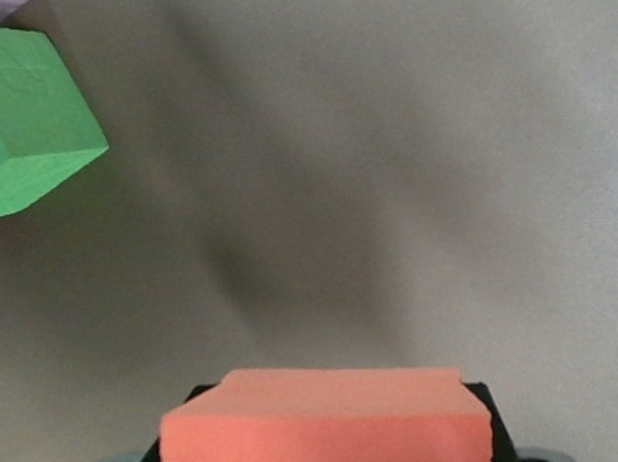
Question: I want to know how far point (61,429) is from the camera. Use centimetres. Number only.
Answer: 33.3

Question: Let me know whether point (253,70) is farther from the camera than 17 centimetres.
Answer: yes

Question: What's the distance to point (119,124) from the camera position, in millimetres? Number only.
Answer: 291

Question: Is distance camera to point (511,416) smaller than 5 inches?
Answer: no

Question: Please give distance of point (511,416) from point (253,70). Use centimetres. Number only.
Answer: 17.6

